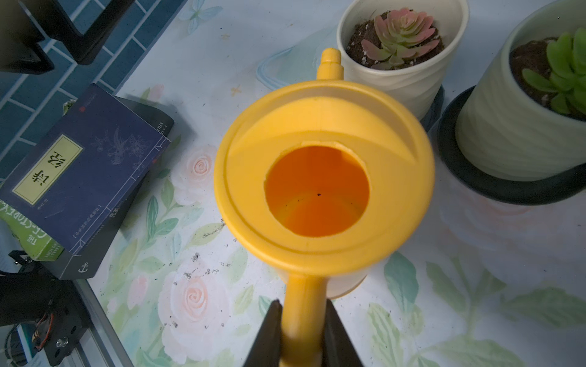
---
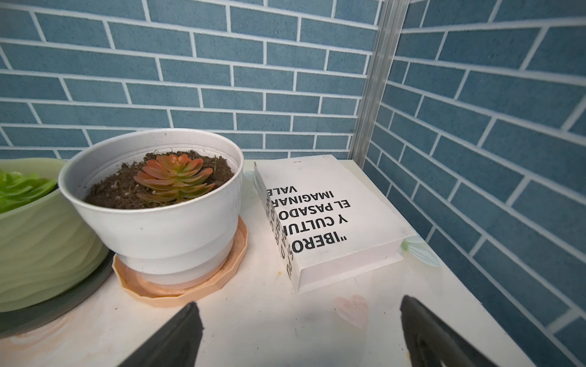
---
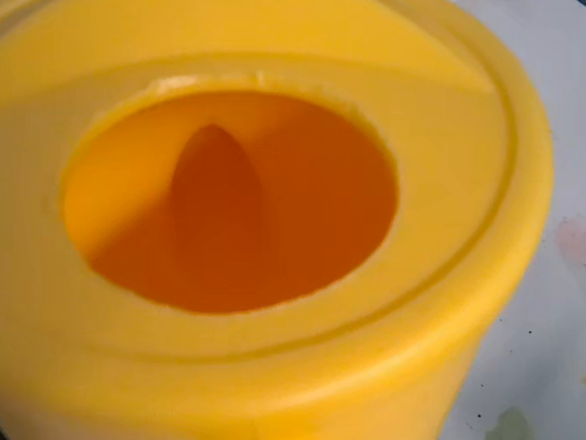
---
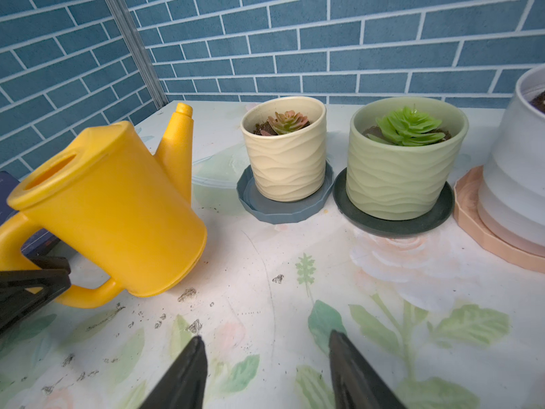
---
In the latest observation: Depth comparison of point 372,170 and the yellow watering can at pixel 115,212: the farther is point 372,170.
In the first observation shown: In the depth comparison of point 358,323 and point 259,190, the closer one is point 259,190.
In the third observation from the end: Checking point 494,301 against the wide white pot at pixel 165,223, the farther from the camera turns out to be point 494,301.
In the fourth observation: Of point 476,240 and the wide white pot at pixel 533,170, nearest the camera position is the wide white pot at pixel 533,170.
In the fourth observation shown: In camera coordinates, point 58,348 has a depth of 23 centimetres.
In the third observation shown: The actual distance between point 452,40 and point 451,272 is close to 4 centimetres.
